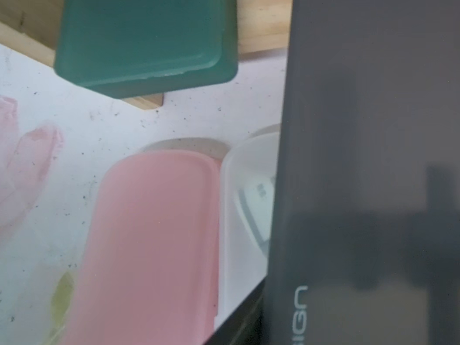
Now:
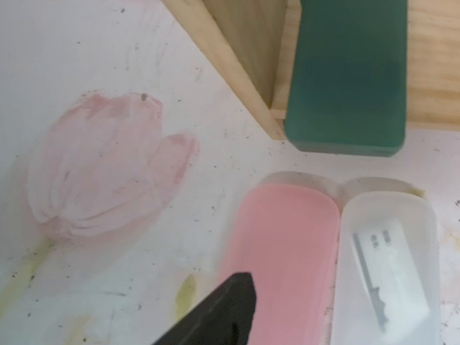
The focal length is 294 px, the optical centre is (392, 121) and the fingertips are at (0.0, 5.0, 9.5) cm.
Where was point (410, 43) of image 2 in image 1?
out of view
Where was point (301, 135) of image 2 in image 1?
[81, 75]
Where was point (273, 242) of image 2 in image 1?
[142, 216]
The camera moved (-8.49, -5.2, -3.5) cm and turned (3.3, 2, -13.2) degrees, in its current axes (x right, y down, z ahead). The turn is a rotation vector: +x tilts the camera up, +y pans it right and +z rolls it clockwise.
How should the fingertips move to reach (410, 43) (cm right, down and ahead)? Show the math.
Match in image 1: out of view, so can't triangulate
Depth ≈ 21.8 cm
Right of the camera ≈ 1.3 cm
Down from the camera ≈ -5.4 cm
From the fingertips = (right, down, depth) - fingertips = (1.3, -5.4, 21.8) - (0.0, 5.0, 9.5) = (1.3, -10.4, 12.3) cm
Between the fingers? no
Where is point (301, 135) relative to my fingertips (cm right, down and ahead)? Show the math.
Match in image 1: (81, 75)
Lens distortion: small
Corrected for the turn = (81, 75) rotated by (-3.3, -2, 13.2) degrees = (81, 18)
Parallax in x = 81 - 301 = -220 px
Pixels from centre = 81 - 392 = -311 px
Depth = (focal length × move right - pixels from centre × move ahead) / parallax = (294 × (-8.49) - (-311) × (-3.5)) / (-220) = (-2496.06 - 1088.5) / (-220) = -3584.56 / (-220) = 16.3 cm
Right of the camera = (x - centre x) × depth / focal length = (301 - 392) × 16.3 / 294 = -5.0 cm
Down from the camera = (y - centre y) × depth / focal length = (135 - 121) × 16.3 / 294 = 0.8 cm
From the fingertips = (right, down, depth) - fingertips = (-5.0, 0.8, 16.3) - (0.0, 5.0, 9.5) = (-5.0, -4.2, 6.8) cm
Between the fingers? no
